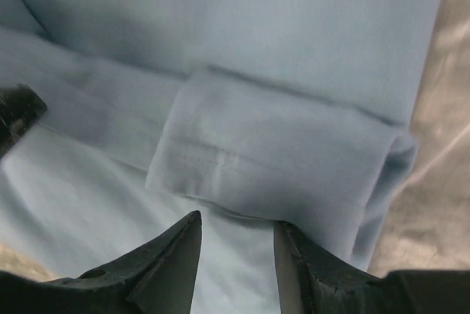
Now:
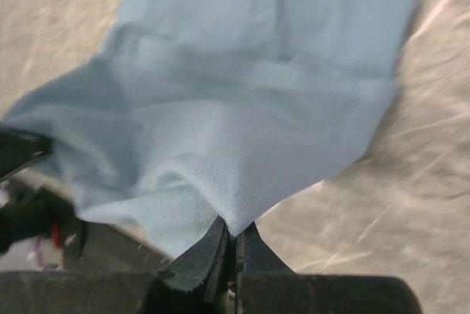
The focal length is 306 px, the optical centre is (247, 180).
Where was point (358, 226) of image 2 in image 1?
out of view
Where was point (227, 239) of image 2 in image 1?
on the gripper
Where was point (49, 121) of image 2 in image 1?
out of view
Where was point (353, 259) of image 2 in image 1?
out of view
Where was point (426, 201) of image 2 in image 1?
out of view
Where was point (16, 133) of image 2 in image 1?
out of view
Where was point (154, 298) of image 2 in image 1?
on the gripper
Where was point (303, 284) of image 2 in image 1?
on the gripper
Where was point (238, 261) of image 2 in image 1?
on the gripper
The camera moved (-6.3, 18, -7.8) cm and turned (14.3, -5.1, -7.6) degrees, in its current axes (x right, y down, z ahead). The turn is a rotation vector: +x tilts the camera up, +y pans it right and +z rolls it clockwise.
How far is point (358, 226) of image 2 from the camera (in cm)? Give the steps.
Match in image 1: out of view, so can't triangulate
Depth ≈ 26.7 cm
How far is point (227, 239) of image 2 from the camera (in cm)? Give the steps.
Match in image 1: it moves with the camera, so can't triangulate
Depth ≈ 10.6 cm
